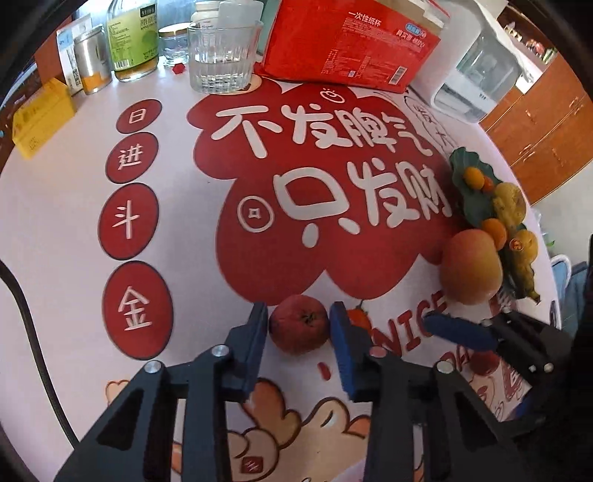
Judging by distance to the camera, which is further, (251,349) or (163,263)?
(163,263)

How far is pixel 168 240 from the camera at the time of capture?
137 millimetres

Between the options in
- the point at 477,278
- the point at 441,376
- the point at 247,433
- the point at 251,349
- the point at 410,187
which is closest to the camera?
the point at 441,376

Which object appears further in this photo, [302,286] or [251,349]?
[302,286]

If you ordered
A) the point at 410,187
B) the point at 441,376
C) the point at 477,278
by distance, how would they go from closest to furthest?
the point at 441,376 → the point at 477,278 → the point at 410,187

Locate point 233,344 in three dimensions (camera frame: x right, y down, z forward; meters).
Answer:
(-0.025, 0.038, 0.086)

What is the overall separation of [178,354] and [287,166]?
0.163 metres

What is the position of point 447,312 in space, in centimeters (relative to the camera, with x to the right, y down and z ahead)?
(14.2, 5.7, 17.2)

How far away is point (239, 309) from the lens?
0.134 metres

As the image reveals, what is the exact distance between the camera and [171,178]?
6.04 inches

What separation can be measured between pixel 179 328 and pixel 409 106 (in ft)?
1.471

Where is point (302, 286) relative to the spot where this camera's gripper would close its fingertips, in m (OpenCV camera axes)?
(0.005, -0.012, 0.019)

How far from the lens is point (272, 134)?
194 mm

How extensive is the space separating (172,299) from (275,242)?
0.259ft

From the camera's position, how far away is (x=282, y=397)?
120 mm

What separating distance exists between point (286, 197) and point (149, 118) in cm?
17.4

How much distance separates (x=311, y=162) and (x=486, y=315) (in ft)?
0.837

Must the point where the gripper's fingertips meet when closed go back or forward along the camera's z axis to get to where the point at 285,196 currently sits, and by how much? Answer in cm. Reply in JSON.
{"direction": "forward", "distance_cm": 4.0}

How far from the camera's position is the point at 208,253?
0.464 feet

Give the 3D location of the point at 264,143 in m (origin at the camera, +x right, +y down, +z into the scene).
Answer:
(-0.027, -0.097, 0.187)

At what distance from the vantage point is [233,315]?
0.432 ft

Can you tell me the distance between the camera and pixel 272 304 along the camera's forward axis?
14.0 centimetres

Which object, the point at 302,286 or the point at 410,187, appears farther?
the point at 410,187

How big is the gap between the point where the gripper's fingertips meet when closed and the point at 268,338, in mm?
24

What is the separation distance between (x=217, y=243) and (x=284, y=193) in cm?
6.4

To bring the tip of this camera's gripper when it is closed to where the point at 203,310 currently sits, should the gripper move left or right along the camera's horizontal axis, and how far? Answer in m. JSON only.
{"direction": "left", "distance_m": 0.056}

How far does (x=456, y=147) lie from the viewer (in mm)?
305
